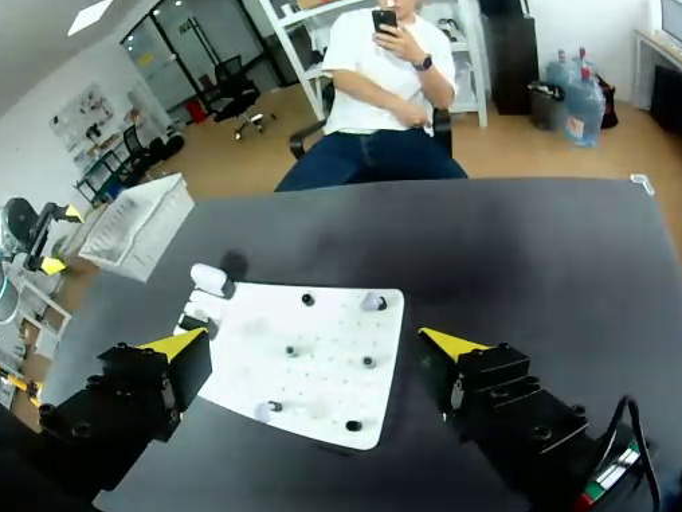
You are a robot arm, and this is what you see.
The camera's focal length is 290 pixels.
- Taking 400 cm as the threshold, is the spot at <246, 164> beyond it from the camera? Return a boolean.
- False
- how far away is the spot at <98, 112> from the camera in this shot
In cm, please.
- 281.5 cm.
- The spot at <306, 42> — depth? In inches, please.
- 75.0 in.
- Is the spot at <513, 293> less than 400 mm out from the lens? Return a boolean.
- True
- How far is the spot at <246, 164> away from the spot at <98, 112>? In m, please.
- 3.346 m.
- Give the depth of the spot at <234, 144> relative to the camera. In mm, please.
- 2711 mm.
